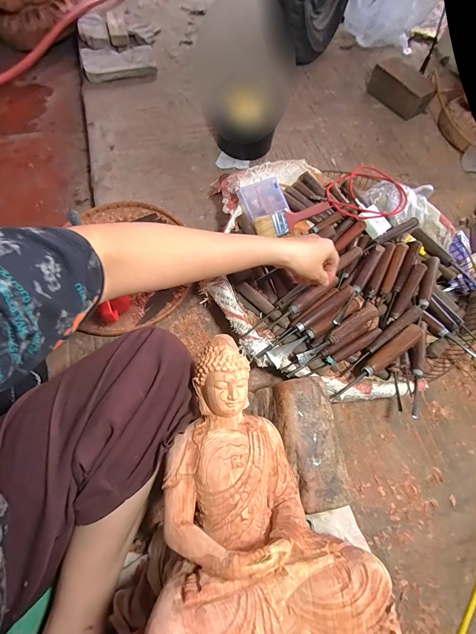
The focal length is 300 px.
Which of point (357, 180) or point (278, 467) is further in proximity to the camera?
point (357, 180)

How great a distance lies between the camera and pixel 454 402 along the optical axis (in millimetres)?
536

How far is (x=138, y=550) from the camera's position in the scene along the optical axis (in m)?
0.407

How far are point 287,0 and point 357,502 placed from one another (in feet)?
3.809

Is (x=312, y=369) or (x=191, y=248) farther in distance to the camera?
(x=312, y=369)

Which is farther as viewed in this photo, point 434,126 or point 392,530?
point 434,126

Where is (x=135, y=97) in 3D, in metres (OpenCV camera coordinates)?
(-0.300, -0.642, 0.882)

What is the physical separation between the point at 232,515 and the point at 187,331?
32.5cm

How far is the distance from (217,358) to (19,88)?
1166 mm

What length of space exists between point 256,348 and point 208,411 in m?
0.157

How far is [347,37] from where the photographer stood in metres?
1.110

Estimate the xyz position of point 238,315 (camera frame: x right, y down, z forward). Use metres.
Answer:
(0.000, -0.002, 0.506)

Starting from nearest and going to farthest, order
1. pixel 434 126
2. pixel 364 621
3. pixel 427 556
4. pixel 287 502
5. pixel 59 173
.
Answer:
pixel 364 621 → pixel 287 502 → pixel 427 556 → pixel 59 173 → pixel 434 126

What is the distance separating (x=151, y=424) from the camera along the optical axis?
1.129 feet

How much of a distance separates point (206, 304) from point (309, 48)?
3.046 ft

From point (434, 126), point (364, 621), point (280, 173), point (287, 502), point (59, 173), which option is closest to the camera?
point (364, 621)

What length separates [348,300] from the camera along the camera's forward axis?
20.01 inches

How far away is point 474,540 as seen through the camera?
44.8 centimetres

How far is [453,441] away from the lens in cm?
50.5

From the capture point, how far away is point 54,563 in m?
0.362

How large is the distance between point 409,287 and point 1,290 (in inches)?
22.81

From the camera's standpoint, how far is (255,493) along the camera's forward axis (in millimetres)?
321

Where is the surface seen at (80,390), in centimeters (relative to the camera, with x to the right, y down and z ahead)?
(-17.4, 8.2, 33.4)
